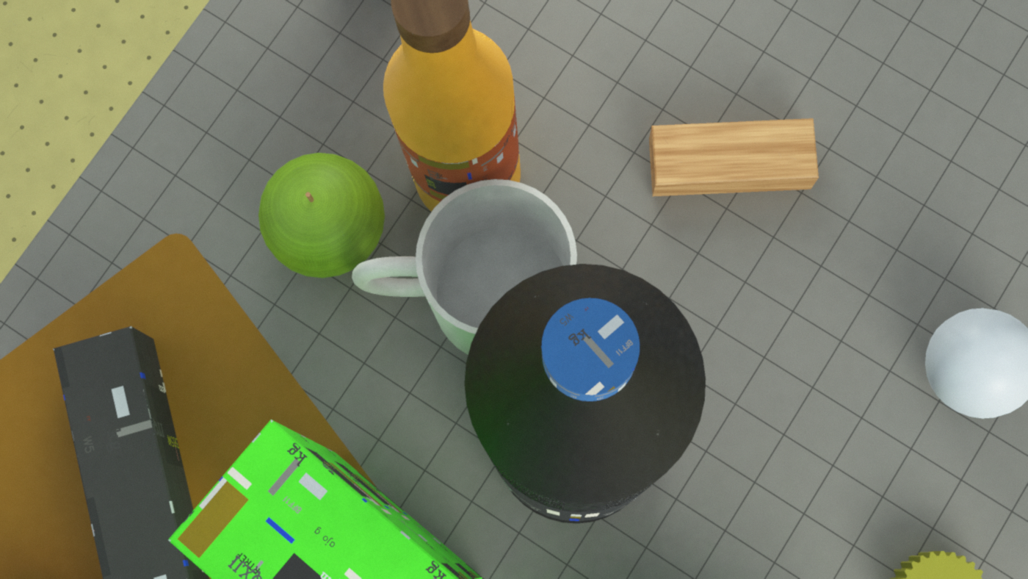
am i right that the ball located at [979, 363] is further from camera than the point at [595, 479]
=> Yes.
Could you figure out which of the point at [466, 148] and the block located at [733, 157] is farther away?
=> The block located at [733, 157].
depth of the bottle located at [450, 100]
Round it.
=> 57 centimetres.
Give the depth of the point at [681, 289] relative to the camera. Round it.
=> 72 centimetres.
What's the 3D distance the bottle located at [450, 100] to the point at [812, 8]? Round it.
=> 28 centimetres.
How far away does the point at [922, 572] sit from the point where this was shot? Round it.
=> 66 centimetres.
Next, the distance between the ball located at [979, 363] and the block located at [733, 157]. Round it.
=> 17 centimetres.
